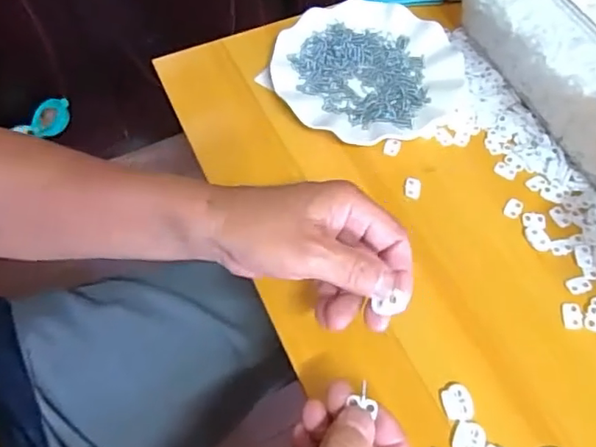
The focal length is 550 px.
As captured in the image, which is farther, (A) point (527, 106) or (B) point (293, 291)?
(A) point (527, 106)

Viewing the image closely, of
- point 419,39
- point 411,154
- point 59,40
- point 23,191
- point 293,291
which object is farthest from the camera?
point 59,40

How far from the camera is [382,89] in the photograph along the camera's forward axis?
51.5cm

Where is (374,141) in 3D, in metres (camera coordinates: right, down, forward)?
(0.068, -0.074, 0.466)

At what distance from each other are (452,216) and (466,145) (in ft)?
0.25

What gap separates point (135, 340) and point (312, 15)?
0.36 meters

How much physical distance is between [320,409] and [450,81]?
32.5 centimetres

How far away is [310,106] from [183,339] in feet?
0.77

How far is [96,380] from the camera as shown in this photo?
486 millimetres

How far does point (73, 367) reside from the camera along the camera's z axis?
485mm

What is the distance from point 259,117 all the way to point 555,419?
1.133 feet

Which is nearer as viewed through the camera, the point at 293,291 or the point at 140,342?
the point at 293,291

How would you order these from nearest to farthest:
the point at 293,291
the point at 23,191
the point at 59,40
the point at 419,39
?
the point at 23,191, the point at 293,291, the point at 419,39, the point at 59,40

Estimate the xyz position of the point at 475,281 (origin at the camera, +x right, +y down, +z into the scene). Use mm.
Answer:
(141, 42, 432)

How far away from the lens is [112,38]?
0.81 m

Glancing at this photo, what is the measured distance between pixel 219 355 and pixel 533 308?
26.9cm

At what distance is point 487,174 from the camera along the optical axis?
0.47m

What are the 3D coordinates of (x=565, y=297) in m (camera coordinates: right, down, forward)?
(0.206, 0.054, 0.418)

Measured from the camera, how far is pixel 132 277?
0.53 metres

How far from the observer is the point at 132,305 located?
1.703 feet

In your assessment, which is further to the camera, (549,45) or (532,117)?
(532,117)

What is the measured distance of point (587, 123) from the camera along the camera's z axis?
0.43 meters

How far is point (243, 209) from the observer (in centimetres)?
33.3
